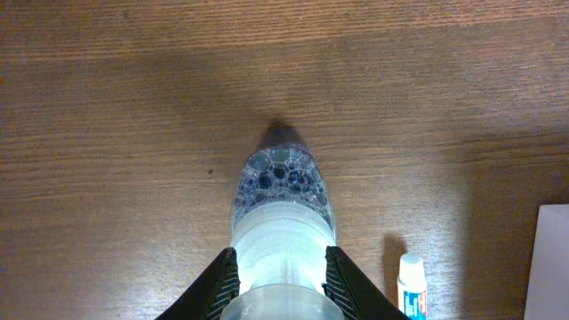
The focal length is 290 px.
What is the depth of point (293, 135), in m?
0.220
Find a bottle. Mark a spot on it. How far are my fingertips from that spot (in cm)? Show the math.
Where the fingertips would meet: pixel (282, 262), depth ≈ 9.5 cm
Bottle: pixel (412, 283), depth ≈ 22.0 cm
Forward = object depth - fingertip depth = 22.0 - 9.5 = 12.5 cm
Right of the fingertips ≈ 9.8 cm
Down from the fingertips ≈ 6.1 cm
Distance = sqrt(forward^2 + right^2 + down^2) = sqrt(12.5^2 + 9.8^2 + 6.1^2) = 17.0 cm
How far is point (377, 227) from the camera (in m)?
0.232
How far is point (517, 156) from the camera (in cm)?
21.6
